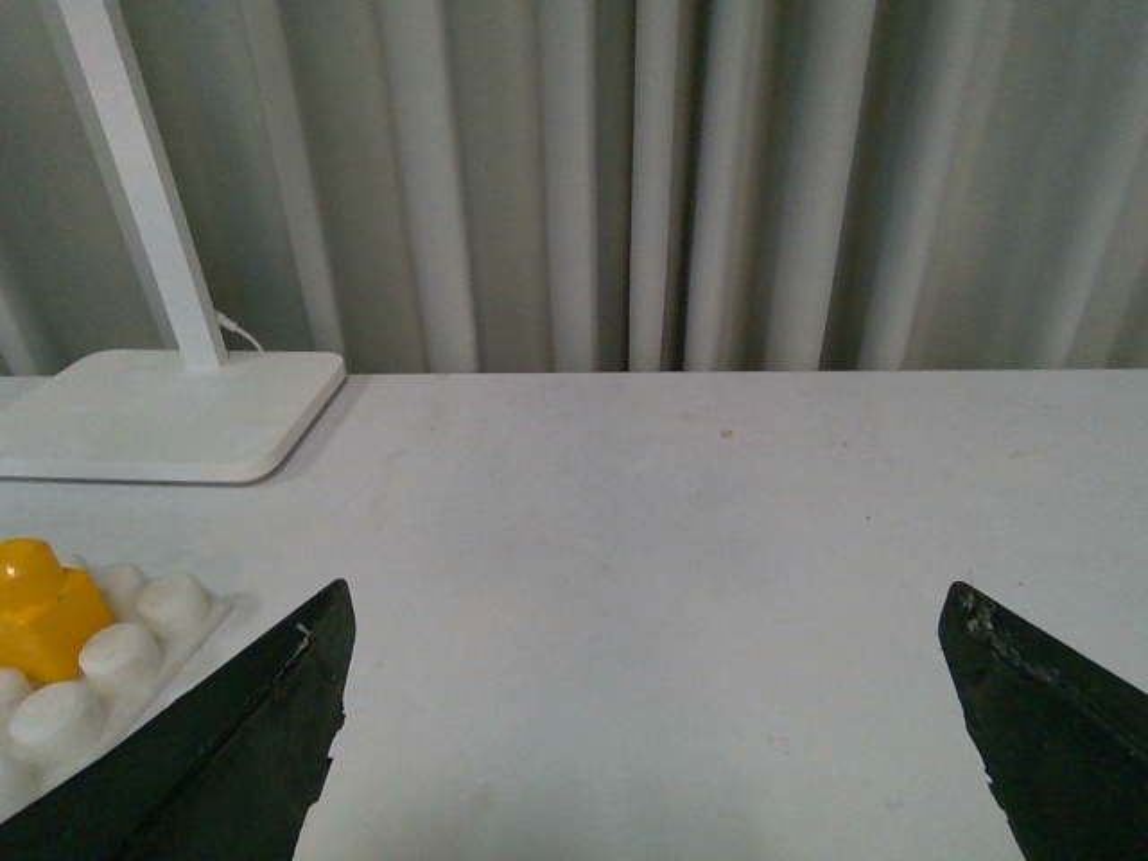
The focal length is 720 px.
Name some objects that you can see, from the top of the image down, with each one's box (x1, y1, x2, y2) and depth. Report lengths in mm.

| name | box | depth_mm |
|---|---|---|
| white lamp stand | [0, 0, 346, 483] | 498 |
| yellow toy brick | [0, 538, 115, 685] | 287 |
| white studded baseplate | [0, 554, 230, 822] | 262 |

